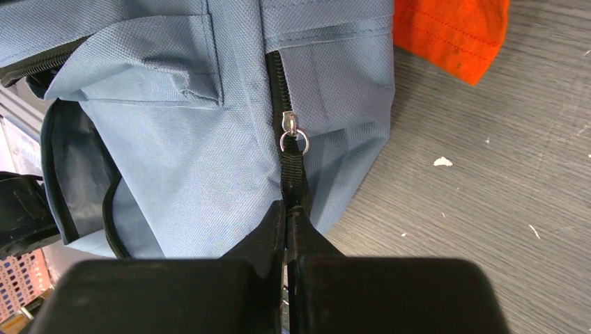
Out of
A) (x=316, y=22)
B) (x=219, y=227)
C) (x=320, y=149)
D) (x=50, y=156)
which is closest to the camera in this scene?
(x=316, y=22)

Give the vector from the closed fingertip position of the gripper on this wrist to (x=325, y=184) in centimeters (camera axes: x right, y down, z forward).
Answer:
(2.0, -1.1, 0.5)

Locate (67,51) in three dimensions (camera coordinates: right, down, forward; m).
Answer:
(-0.104, -0.055, 0.138)

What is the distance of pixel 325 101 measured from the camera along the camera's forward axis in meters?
0.13

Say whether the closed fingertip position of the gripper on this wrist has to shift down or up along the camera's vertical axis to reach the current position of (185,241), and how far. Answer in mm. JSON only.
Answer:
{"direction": "down", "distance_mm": 31}

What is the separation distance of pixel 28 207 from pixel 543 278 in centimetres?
47.3

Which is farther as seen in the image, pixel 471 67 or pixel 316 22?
pixel 471 67

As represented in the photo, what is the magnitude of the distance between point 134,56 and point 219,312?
0.13 m

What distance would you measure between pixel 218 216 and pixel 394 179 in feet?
0.40

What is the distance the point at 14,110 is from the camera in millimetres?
501

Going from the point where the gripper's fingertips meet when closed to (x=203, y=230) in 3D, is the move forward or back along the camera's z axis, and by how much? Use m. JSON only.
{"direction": "forward", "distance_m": 0.044}

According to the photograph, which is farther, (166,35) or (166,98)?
(166,98)

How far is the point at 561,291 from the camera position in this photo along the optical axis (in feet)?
0.59

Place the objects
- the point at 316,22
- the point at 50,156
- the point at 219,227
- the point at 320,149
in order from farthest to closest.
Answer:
the point at 50,156
the point at 219,227
the point at 320,149
the point at 316,22

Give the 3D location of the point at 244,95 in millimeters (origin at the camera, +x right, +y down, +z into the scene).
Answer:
(-21, -34, 136)

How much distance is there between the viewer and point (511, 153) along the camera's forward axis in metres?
0.17

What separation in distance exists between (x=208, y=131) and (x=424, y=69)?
5.01 inches

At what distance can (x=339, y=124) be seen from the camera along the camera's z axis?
137mm

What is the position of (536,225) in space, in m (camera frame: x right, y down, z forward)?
(0.143, 0.032, 0.174)

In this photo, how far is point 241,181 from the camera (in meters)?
0.16

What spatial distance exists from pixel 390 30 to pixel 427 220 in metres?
0.13

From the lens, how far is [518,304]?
0.642ft

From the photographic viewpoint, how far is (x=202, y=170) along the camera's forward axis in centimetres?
17.1

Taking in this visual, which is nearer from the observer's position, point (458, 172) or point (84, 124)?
point (458, 172)

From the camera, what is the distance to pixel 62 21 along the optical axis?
0.420ft

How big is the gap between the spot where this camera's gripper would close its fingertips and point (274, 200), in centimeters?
0.8

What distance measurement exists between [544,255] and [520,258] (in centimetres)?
1.2
